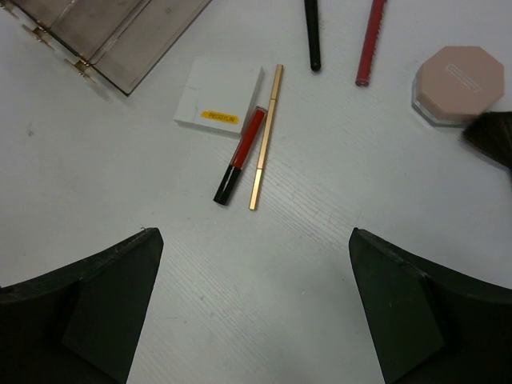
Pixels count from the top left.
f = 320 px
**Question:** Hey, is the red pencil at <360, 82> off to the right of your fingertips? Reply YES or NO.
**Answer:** YES

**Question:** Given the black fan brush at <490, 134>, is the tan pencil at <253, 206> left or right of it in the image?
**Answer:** left

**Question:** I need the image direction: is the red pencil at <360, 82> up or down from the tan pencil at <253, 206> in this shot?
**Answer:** up

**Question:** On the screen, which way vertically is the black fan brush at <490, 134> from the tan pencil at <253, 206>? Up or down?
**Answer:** up

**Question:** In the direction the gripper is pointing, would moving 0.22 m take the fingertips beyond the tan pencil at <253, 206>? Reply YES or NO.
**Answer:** YES

